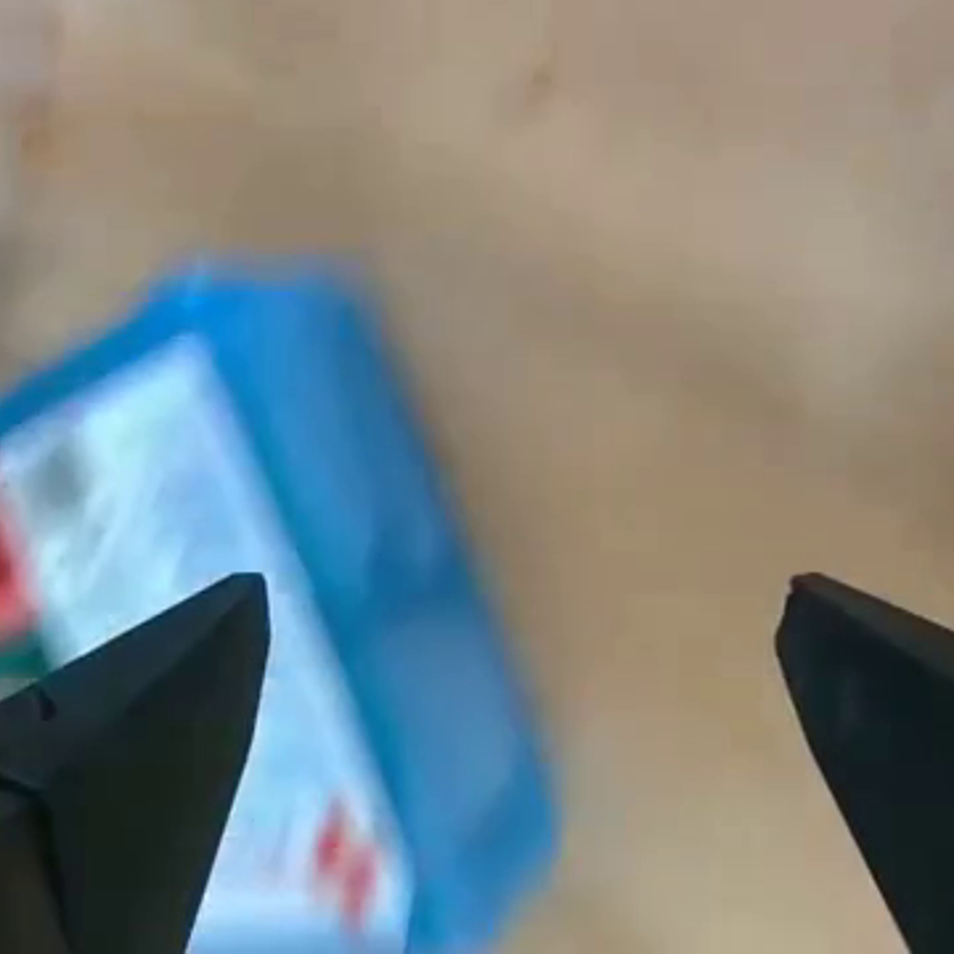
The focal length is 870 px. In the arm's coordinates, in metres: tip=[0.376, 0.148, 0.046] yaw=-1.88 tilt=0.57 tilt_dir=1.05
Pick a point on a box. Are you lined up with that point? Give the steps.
Box: pixel (385, 531)
Going straight down, the gripper lands at: (685, 514)
Offset right in the picture ≈ -0.047 m
Offset up in the picture ≈ -0.004 m
Picture right, in the arm's axes = (cos(yaw), sin(yaw)) = (cos(-1.88), sin(-1.88)) = (-0.304, -0.953)
Picture up, in the arm's axes = (-sin(yaw), cos(yaw)) = (0.953, -0.304)
Move = offset right · picture right + offset up · picture up = -0.047 · (-0.304, -0.953) + (-0.004) · (0.953, -0.304) = (0.010, 0.046) m
Goal = tip + move = (0.376, 0.148) + (0.010, 0.046) = (0.386, 0.194) m
Length of the move = √(0.010² + 0.046²) = 0.047 m
Lined up (within 0.02 m)? 0.047 ≥ 0.02, so no
